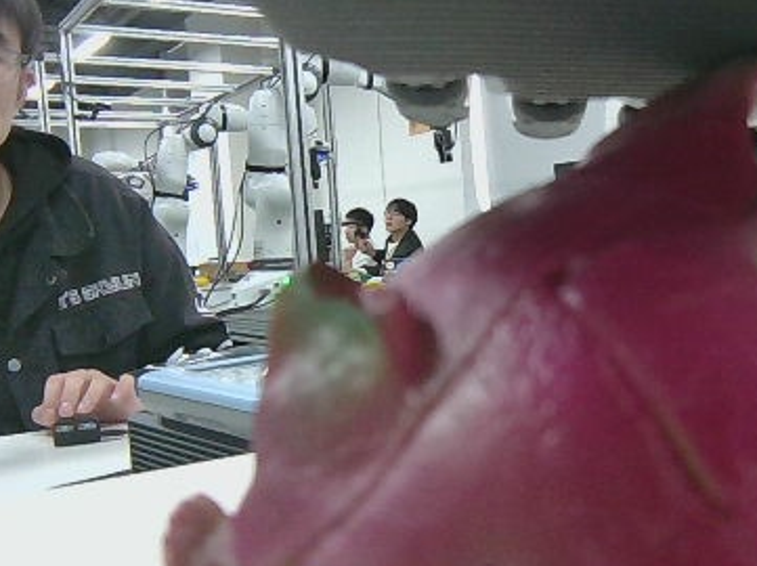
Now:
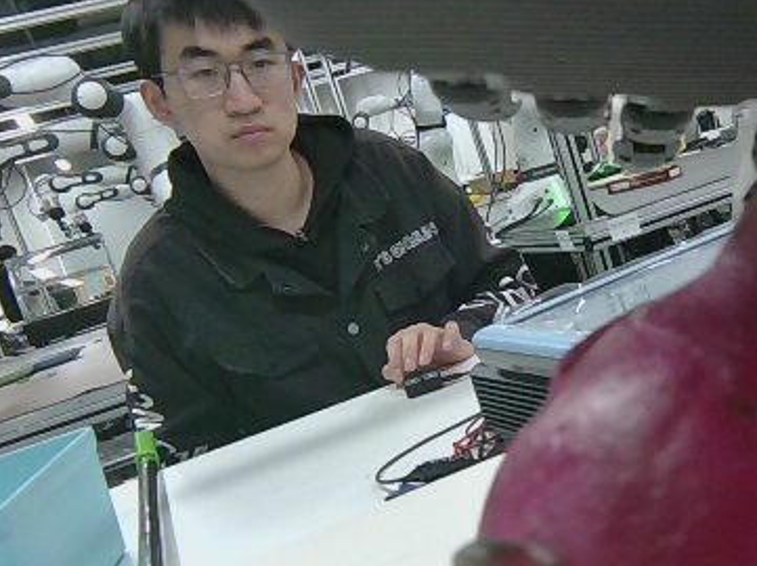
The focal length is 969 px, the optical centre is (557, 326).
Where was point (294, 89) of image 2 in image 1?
[17, 94]
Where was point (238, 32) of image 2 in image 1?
out of view
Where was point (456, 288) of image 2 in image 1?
[147, 346]
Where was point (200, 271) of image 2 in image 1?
out of view
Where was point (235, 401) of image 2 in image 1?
out of view
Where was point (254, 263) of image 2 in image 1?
out of view
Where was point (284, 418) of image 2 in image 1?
out of view
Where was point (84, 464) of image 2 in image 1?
out of view
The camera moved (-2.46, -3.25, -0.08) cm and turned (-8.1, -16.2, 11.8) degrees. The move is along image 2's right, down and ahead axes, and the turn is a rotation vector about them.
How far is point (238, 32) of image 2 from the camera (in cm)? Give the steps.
Same point in image 1: out of view, so can't triangulate
Depth by eye: about 108.9 cm
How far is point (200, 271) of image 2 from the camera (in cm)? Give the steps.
Same point in image 1: out of view, so can't triangulate
Depth by eye: about 119.7 cm
